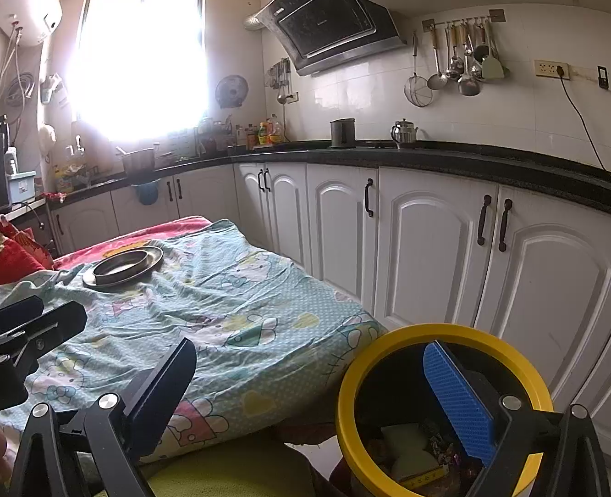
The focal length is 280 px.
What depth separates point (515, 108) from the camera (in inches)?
31.06

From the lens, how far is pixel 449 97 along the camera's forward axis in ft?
3.374

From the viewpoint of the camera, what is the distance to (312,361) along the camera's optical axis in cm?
28.1

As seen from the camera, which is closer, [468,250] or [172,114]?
[468,250]

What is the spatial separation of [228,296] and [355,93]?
1.519m

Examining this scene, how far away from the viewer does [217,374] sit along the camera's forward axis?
0.260 meters

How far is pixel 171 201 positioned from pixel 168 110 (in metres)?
0.902

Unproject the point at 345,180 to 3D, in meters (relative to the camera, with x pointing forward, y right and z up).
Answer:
(0.980, 0.142, 0.245)

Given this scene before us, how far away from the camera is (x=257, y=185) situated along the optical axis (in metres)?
1.579

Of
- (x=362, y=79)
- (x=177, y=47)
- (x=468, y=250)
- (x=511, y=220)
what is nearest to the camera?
(x=511, y=220)

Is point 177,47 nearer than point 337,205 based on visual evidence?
No

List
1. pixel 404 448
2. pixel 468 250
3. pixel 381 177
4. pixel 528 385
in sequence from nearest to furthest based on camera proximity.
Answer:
pixel 528 385, pixel 404 448, pixel 468 250, pixel 381 177

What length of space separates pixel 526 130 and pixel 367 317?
3.508 ft

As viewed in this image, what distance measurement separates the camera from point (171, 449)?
7.23 inches

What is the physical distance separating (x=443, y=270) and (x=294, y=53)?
1.733 metres

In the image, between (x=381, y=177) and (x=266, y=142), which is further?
(x=266, y=142)

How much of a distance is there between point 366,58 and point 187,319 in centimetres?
160.8

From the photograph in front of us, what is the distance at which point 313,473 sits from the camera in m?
0.274

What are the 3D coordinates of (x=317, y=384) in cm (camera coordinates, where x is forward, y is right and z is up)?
(27.5, 1.2, -14.4)

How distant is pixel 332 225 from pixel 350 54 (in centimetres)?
105.4

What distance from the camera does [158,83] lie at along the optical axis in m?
1.767

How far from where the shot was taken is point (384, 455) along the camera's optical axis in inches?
13.86

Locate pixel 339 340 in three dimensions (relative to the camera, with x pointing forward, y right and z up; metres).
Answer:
(0.310, 0.039, -0.106)
